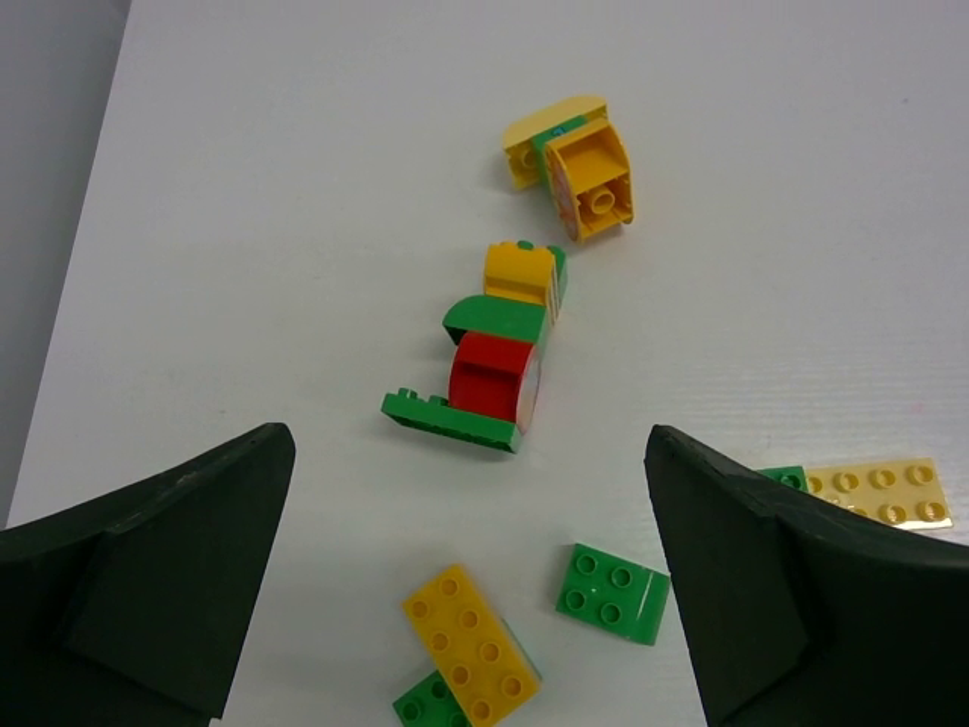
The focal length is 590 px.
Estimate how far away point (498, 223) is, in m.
0.353
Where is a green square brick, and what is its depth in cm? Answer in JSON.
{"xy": [612, 591], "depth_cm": 26.2}
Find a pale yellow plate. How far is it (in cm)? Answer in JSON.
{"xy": [886, 492], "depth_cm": 26.7}
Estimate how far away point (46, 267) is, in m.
0.440
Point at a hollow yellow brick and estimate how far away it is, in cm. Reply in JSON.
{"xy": [583, 159], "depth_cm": 30.2}
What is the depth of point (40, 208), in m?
0.441
